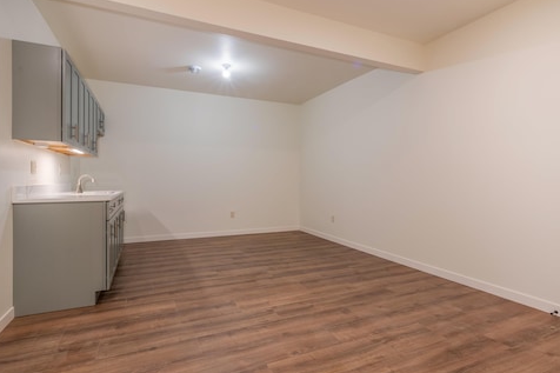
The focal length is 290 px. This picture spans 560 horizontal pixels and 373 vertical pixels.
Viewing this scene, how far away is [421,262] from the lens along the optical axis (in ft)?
11.6

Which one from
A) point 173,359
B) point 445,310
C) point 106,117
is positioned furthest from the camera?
point 106,117

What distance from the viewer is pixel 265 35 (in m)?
2.69

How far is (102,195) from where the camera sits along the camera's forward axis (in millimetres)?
2764

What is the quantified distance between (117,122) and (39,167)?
7.35 ft

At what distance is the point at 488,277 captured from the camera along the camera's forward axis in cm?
285

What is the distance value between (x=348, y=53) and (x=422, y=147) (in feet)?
4.76

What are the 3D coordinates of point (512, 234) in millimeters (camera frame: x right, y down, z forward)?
(2166, 449, 2675)

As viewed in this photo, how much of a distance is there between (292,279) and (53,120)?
264 centimetres

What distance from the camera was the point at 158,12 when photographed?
7.71ft

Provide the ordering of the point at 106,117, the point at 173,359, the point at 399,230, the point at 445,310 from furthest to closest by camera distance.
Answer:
the point at 106,117 → the point at 399,230 → the point at 445,310 → the point at 173,359

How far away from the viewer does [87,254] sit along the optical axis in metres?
2.51

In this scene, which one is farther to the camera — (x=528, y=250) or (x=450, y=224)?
(x=450, y=224)

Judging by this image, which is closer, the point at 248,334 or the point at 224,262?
the point at 248,334

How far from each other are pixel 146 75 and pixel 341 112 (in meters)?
3.19

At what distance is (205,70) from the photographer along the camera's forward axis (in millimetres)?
4306

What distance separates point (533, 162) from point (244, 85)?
13.3 feet

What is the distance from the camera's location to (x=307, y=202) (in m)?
6.06

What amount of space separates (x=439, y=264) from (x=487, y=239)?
25.2 inches

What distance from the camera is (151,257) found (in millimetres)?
4160

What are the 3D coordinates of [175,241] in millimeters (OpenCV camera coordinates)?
(-1801, 966, 5168)

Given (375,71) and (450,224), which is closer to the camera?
(450,224)

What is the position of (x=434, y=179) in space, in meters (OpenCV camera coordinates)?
(1.82, -0.08, 3.40)
